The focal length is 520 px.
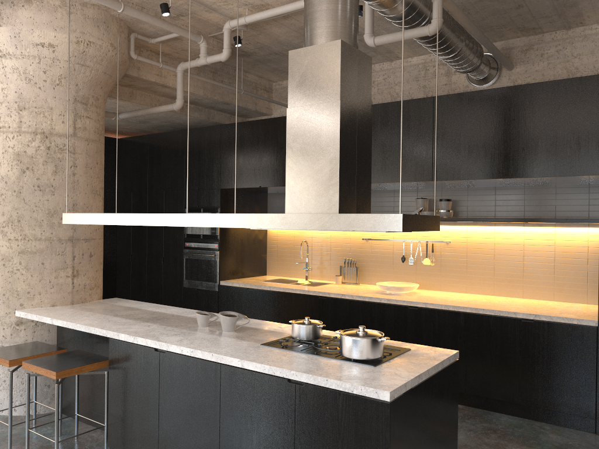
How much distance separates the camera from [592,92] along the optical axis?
172 inches

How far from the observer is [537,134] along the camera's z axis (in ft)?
15.1

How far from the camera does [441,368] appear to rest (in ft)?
9.82

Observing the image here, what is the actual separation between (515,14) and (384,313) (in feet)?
10.6

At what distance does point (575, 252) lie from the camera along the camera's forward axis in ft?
17.5

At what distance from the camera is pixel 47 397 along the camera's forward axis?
15.3ft

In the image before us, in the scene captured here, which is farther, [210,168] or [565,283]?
[210,168]

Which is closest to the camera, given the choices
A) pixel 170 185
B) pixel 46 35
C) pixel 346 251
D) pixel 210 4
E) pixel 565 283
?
pixel 46 35

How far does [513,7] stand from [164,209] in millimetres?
5079

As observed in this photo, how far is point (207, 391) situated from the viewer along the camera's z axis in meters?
3.12

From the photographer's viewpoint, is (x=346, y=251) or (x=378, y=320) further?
(x=346, y=251)

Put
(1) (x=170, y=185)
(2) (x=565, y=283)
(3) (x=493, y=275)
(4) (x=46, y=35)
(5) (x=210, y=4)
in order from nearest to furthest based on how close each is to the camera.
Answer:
(4) (x=46, y=35) → (5) (x=210, y=4) → (2) (x=565, y=283) → (3) (x=493, y=275) → (1) (x=170, y=185)

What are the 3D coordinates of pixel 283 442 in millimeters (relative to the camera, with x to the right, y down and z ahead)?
(-87, 1172, 2790)

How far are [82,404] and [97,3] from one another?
3514 mm

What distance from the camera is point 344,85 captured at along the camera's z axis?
2976mm

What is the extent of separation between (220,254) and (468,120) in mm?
3565

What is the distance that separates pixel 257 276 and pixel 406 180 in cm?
300

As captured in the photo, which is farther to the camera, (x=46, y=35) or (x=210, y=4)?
(x=210, y=4)

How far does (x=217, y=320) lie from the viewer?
13.5ft

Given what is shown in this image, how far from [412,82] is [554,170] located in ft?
7.89

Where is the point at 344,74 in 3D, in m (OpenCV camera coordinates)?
(0.26, -0.86, 2.97)

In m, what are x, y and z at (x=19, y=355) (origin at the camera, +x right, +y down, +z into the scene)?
(-2.14, 1.00, 3.95)

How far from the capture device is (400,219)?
104 inches
